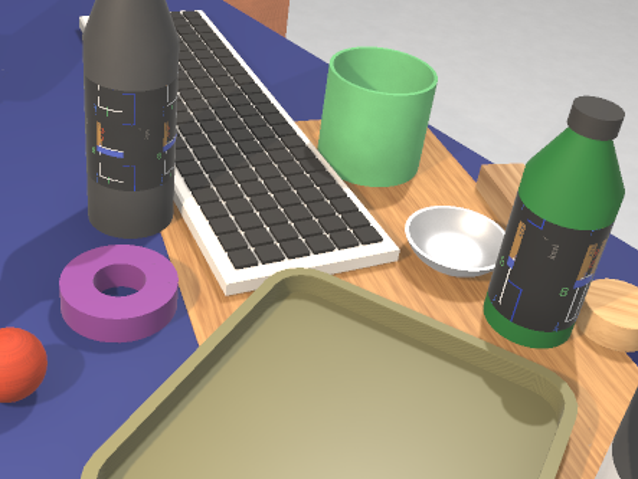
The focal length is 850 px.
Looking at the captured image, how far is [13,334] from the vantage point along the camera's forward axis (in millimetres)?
457

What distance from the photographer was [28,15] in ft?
2.861

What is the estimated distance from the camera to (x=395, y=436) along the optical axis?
1.570 ft

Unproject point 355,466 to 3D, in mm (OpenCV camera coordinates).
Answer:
(19, 121, 459)

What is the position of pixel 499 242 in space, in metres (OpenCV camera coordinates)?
(0.132, 0.002, 0.621)

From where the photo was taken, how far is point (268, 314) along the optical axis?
546 mm

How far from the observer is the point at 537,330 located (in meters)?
0.546

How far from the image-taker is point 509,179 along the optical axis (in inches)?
26.82

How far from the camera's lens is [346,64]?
2.303ft

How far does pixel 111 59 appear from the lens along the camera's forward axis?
1.689 feet

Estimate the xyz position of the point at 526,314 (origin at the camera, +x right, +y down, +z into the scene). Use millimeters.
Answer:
(132, 47, 542)

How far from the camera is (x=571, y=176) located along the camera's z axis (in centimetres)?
48.8
